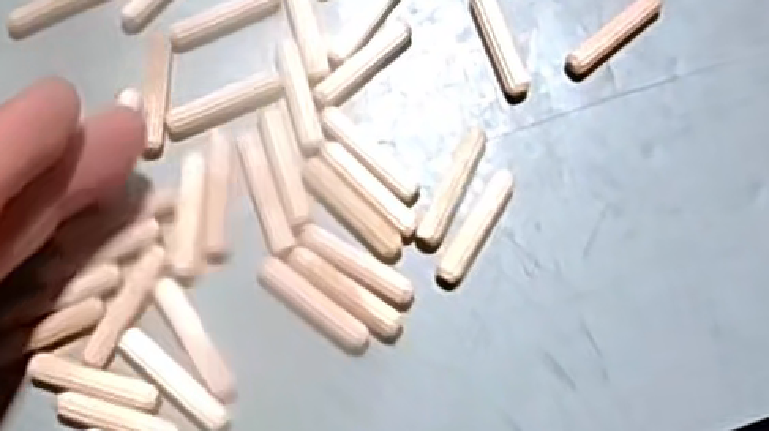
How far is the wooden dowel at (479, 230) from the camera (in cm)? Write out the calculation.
Edge pixels: (508, 170), (440, 285)
Physical size ≈ 3.1 cm
Size in pixels = sqrt((508 - 440)^2 + (285 - 170)^2) = 134 px
Focal length ≈ 1070 px
Distance = focal length * physical size / size in pixels = 1070 * 3.1 / 134 = 24.8 cm
